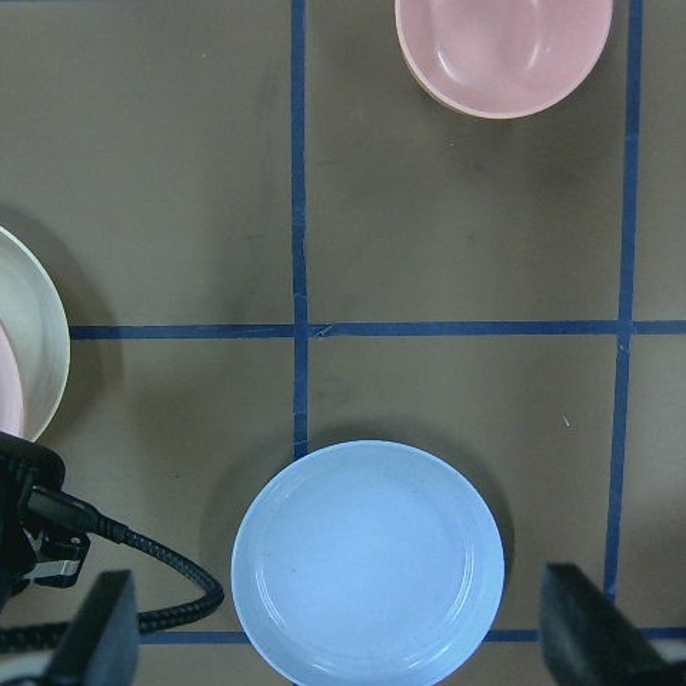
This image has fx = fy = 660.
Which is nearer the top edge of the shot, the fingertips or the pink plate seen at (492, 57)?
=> the pink plate seen at (492, 57)
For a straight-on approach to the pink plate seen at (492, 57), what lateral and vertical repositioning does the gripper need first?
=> right 13.3 centimetres, up 23.0 centimetres
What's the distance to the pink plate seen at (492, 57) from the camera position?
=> roughly 46.5 centimetres
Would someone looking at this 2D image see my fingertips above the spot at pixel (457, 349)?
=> no
